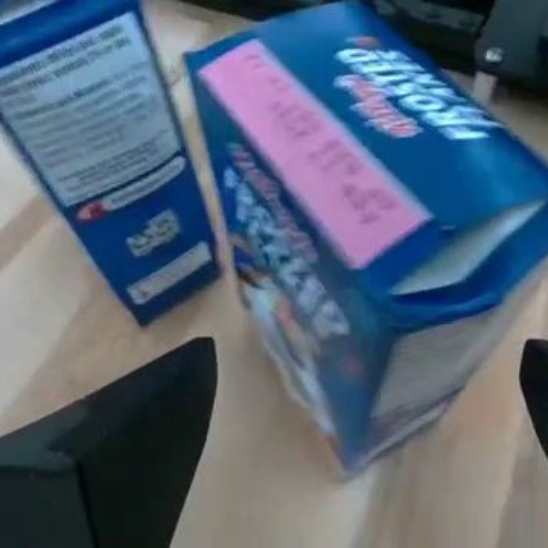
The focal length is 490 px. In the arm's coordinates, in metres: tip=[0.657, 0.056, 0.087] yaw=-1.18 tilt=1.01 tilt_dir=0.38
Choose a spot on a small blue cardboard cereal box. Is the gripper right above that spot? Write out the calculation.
Small blue cardboard cereal box: at (364, 242)
Going straight down, the gripper lands at: (372, 358)
Error right in the picture ~ -0.006 m
Error up in the picture ~ -0.003 m
Picture right, in the arm's axes = (cos(yaw), sin(yaw)) = (cos(-1.18), sin(-1.18)) = (0.381, -0.925)
Picture up, in the arm's axes = (-sin(yaw), cos(yaw)) = (0.925, 0.381)
Move = error right * picture right + error up * picture up = -0.006 * (0.381, -0.925) + (-0.003) * (0.925, 0.381) = (-0.005, 0.004) m
New position = tip + move = (0.657, 0.056) + (-0.005, 0.004) = (0.652, 0.060) m
Length of the move = sqrt((-0.005)**2 + 0.004**2) = 0.006 m
Lined up (within 0.02 m)? 0.006 < 0.02, so yes
